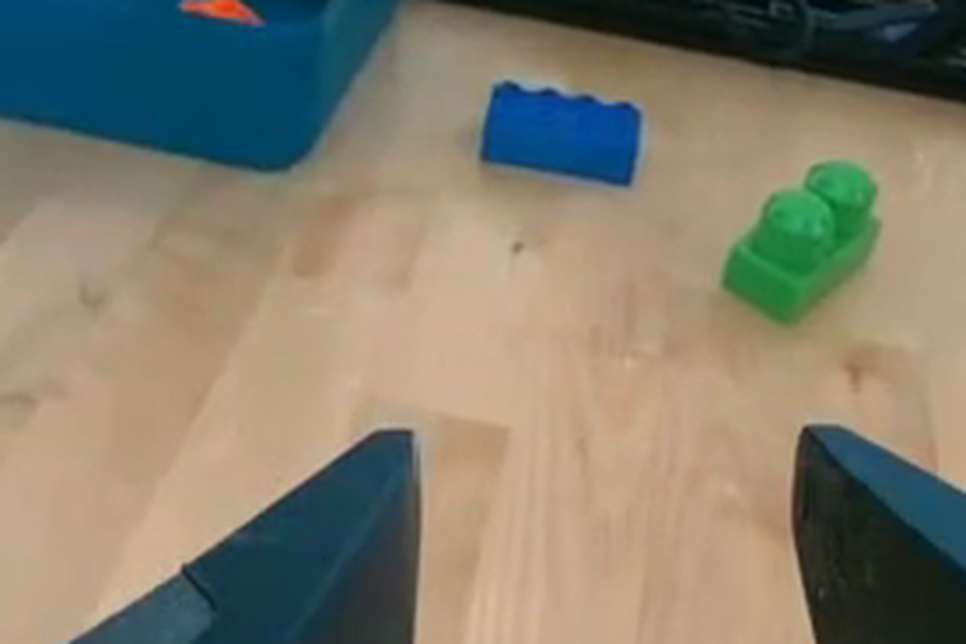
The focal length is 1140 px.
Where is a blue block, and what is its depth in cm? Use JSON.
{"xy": [554, 131], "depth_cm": 46.1}
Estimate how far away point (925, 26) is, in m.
0.55
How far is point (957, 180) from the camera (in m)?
0.50
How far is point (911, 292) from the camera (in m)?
0.44
